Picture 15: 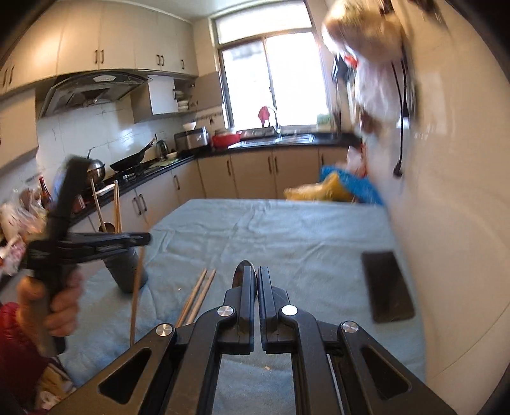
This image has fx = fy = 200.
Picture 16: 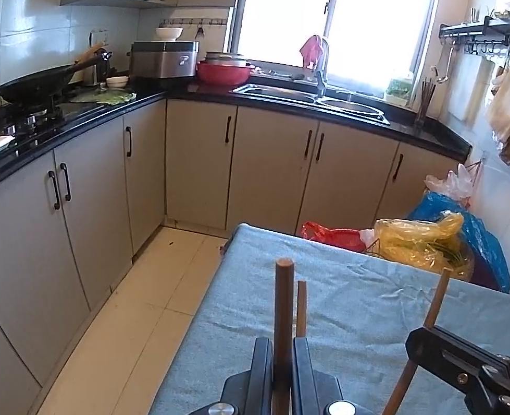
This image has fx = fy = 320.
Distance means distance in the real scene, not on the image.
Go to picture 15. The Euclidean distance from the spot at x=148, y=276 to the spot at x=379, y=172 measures 103.4 cm.
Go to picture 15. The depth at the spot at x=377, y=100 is 46.5 cm.
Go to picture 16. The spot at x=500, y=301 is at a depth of 48.3 cm.
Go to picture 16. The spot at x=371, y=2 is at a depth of 155.6 cm.
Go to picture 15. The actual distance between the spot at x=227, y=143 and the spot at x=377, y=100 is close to 156.8 cm.
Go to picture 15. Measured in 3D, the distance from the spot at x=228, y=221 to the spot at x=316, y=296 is 34.6 cm.
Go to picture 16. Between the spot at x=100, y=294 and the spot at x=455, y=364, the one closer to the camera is the spot at x=455, y=364.
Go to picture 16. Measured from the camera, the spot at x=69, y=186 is 91.3 cm away.
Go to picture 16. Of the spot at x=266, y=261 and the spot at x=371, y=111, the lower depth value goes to the spot at x=266, y=261.
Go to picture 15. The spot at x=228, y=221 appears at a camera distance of 56.3 cm.
